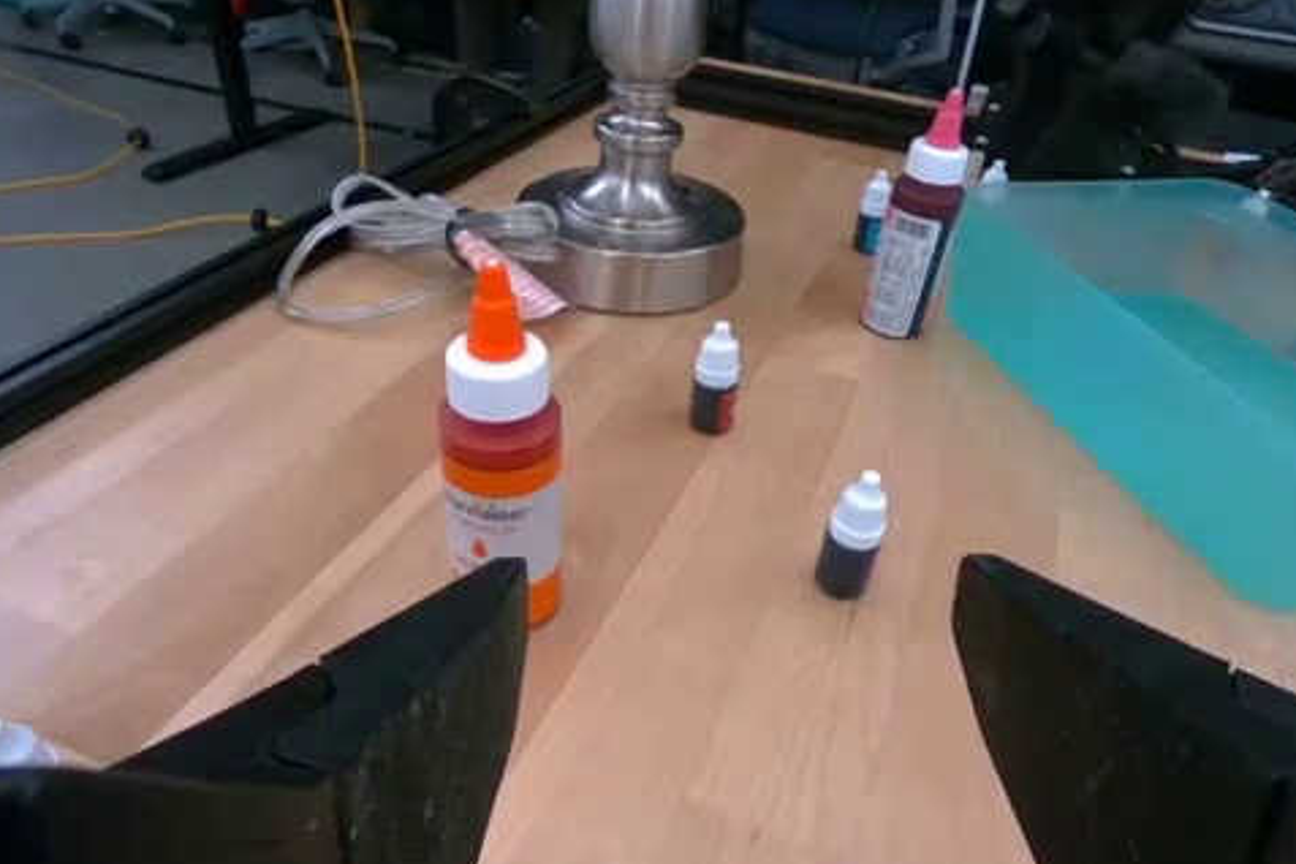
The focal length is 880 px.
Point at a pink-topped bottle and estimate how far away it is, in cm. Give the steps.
Location: (925, 202)
Endpoints: (883, 335), (958, 93)
Size in the image = sqrt((958 - 883)^2 + (335 - 93)^2) = 253 px
True size ≈ 11.9 cm
Distance from the camera = focal length * true size / size in the image = 880 * 11.9 / 253 = 41.4 cm
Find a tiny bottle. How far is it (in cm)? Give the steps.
Location: (721, 351)
Endpoints: (709, 434), (723, 321)
Size in the image = sqrt((723 - 709)^2 + (434 - 321)^2) = 114 px
True size ≈ 4.9 cm
Distance from the camera = focal length * true size / size in the image = 880 * 4.9 / 114 = 37.8 cm
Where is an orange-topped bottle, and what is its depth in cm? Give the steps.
Location: (495, 408)
Endpoints: (441, 444), (561, 444)
Size in the image = 561 - 441 = 120 px
True size ≈ 3.3 cm
Distance from the camera = focal length * true size / size in the image = 880 * 3.3 / 120 = 24.2 cm
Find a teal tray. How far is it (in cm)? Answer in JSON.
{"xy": [1289, 387], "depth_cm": 47.1}
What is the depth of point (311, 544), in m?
0.307
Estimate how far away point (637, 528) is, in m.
0.328
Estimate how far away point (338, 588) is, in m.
0.292
